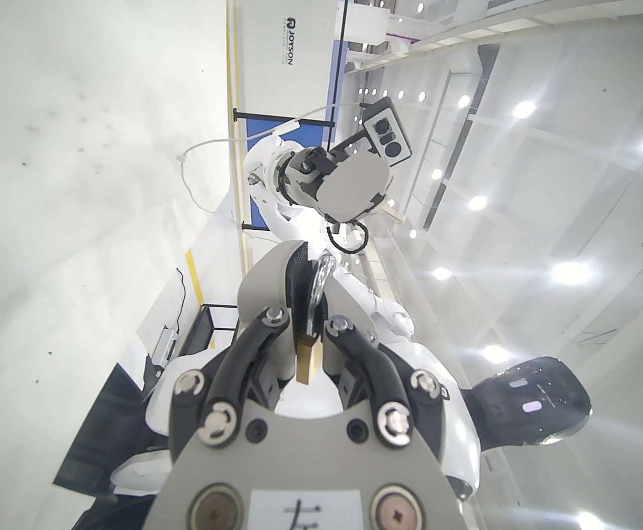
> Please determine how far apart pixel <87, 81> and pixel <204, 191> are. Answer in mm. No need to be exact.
313 mm
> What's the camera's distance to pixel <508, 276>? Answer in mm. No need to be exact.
3653 mm
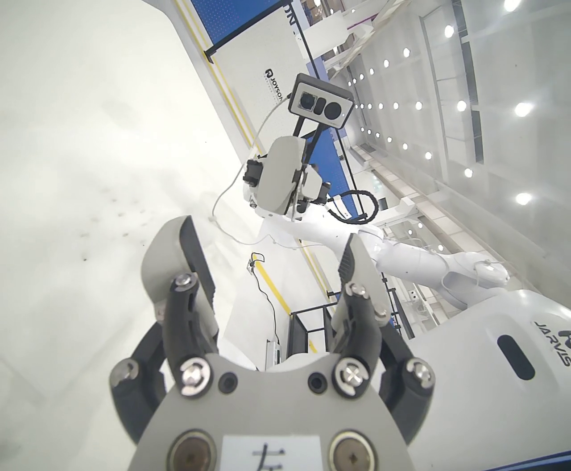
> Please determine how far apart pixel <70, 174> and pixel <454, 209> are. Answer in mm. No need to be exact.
6222 mm
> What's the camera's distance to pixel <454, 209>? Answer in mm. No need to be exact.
4702 mm
